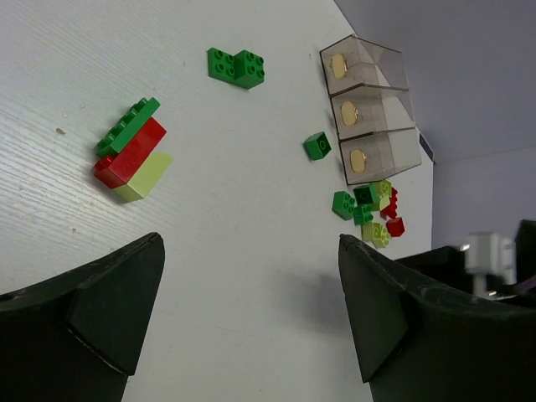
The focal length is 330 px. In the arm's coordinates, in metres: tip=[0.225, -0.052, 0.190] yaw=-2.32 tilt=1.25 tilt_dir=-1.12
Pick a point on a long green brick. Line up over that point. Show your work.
Long green brick: at (129, 125)
Spot straight below the gripper: (94, 254)
Gap right in the picture: about 0.005 m
Gap up in the picture: about 0.105 m
Picture right, in the arm's axes = (cos(yaw), sin(yaw)) = (cos(-2.32), sin(-2.32)) = (-0.681, -0.732)
Picture up, in the arm's axes = (-sin(yaw), cos(yaw)) = (0.732, -0.681)
Move = gap right * picture right + gap up * picture up = 0.005 * (-0.681, -0.732) + 0.105 * (0.732, -0.681) = (0.073, -0.075) m
New position = tip + move = (0.225, -0.052) + (0.073, -0.075) = (0.298, -0.127) m
Distance to move = sqrt(0.073^2 + (-0.075)^2) = 0.105 m
Lined up before the move (within 0.02 m)? 0.105 >= 0.02, so no
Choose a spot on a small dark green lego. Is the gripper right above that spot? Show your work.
Small dark green lego: at (316, 146)
Spot straight below the gripper: (94, 254)
Gap right in the picture: about 0.286 m
Gap up in the picture: about 0.169 m
Picture right, in the arm's axes = (cos(yaw), sin(yaw)) = (cos(-2.32), sin(-2.32)) = (-0.681, -0.732)
Picture up, in the arm's axes = (-sin(yaw), cos(yaw)) = (0.732, -0.681)
Move = gap right * picture right + gap up * picture up = 0.286 * (-0.681, -0.732) + 0.169 * (0.732, -0.681) = (-0.071, -0.324) m
New position = tip + move = (0.225, -0.052) + (-0.071, -0.324) = (0.154, -0.376) m
Distance to move = sqrt((-0.071)^2 + (-0.324)^2) = 0.332 m
Lined up (within 0.02 m)? 0.332 >= 0.02, so no
